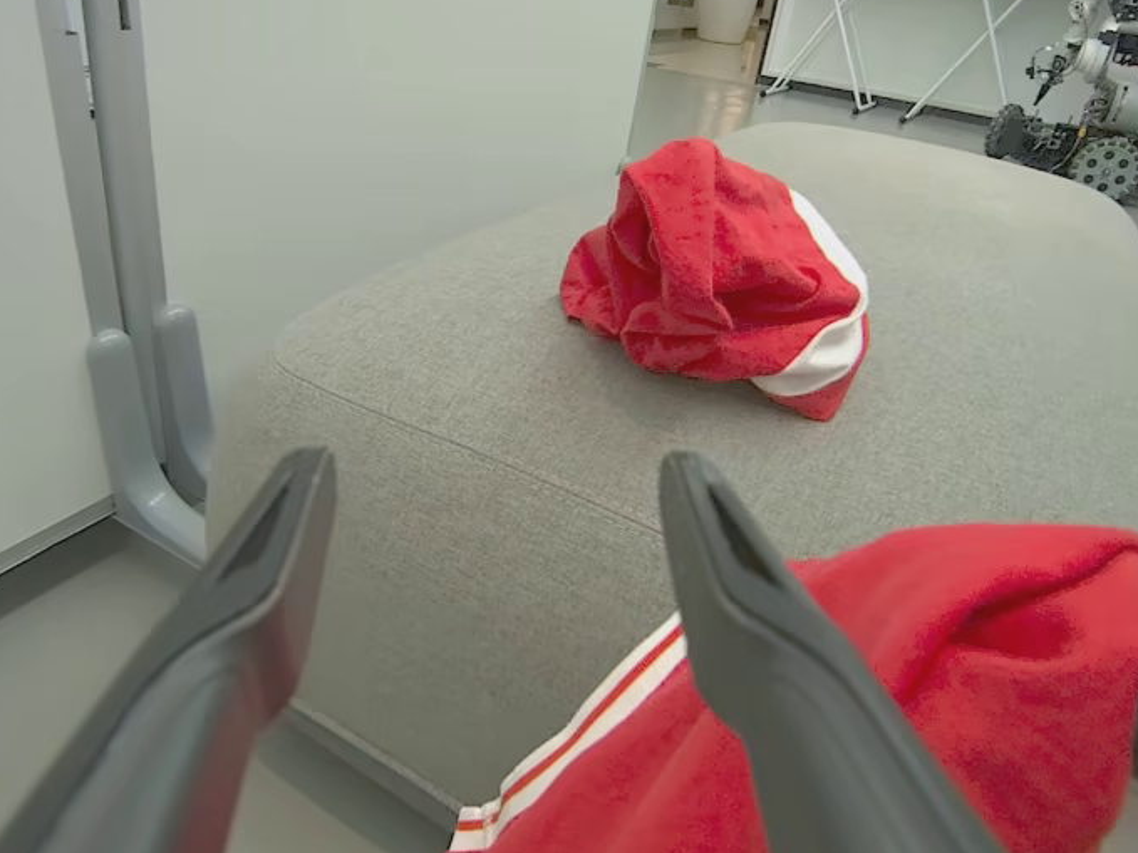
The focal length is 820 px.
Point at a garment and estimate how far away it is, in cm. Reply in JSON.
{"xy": [714, 275], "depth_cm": 36.3}
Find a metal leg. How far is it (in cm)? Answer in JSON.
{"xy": [982, 41], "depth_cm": 323.6}
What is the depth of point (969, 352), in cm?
47.7
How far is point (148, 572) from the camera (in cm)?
77.0
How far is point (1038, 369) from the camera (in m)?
0.475
